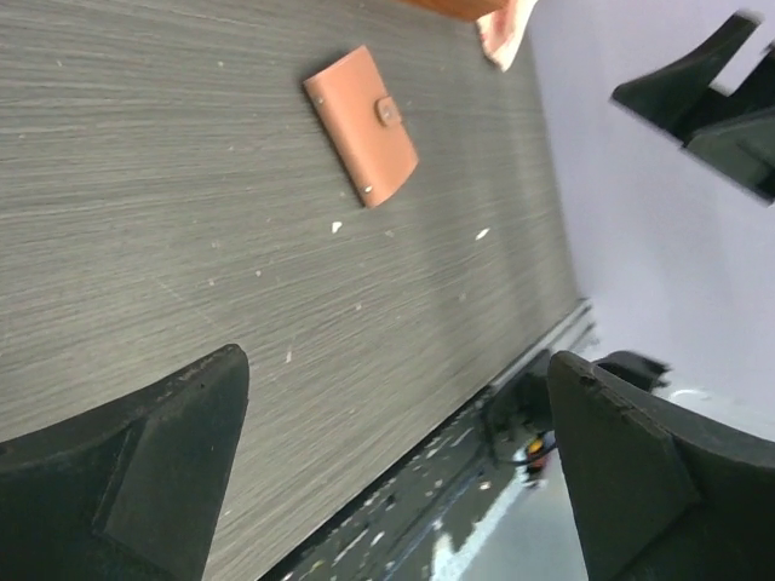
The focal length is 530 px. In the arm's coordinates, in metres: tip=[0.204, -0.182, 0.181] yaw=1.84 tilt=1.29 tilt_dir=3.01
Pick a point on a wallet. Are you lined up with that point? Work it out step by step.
Wallet: pixel (360, 125)
Where the gripper would land if it went straight down: (113, 377)
Error right in the picture ≈ 0.146 m
Error up in the picture ≈ 0.193 m
Picture right, in the arm's axes = (cos(yaw), sin(yaw)) = (cos(1.84), sin(1.84)) = (-0.266, 0.964)
Picture up, in the arm's axes = (-sin(yaw), cos(yaw)) = (-0.964, -0.266)
Move = error right × picture right + error up × picture up = 0.146 × (-0.266, 0.964) + 0.193 × (-0.964, -0.266) = (-0.225, 0.089) m
New position = tip + move = (0.204, -0.182) + (-0.225, 0.089) = (-0.021, -0.093) m
Length of the move = √((-0.225)² + 0.089²) = 0.242 m
Lined up (within 0.02 m)? 0.242 ≥ 0.02, so no
